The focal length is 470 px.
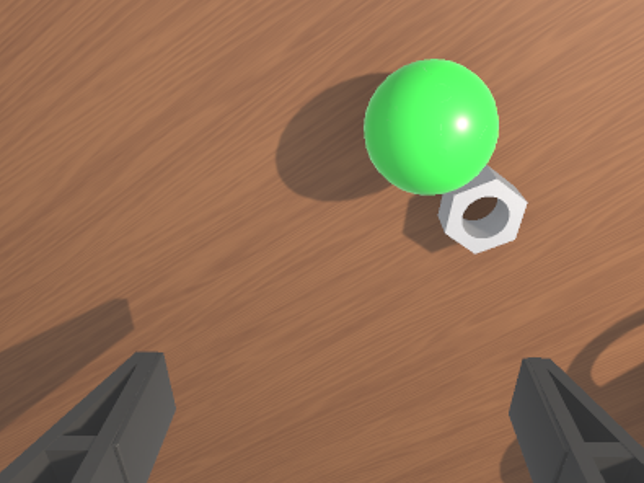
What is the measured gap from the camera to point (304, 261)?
23.5cm

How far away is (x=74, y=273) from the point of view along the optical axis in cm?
24.1

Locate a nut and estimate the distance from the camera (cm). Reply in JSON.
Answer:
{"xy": [493, 222], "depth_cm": 21.2}

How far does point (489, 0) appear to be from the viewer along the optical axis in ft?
0.565

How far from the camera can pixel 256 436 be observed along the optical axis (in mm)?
302

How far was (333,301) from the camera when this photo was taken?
247mm

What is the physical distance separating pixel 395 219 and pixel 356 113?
0.054 meters

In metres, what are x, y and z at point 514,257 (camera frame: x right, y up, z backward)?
(0.096, -0.008, -0.230)

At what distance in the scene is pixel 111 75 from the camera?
192 mm

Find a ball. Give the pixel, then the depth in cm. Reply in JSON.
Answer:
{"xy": [431, 126], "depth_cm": 15.0}

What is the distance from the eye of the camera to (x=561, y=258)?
0.754ft

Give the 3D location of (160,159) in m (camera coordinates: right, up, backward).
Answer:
(-0.069, 0.036, -0.209)

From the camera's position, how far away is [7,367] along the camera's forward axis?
0.903 ft
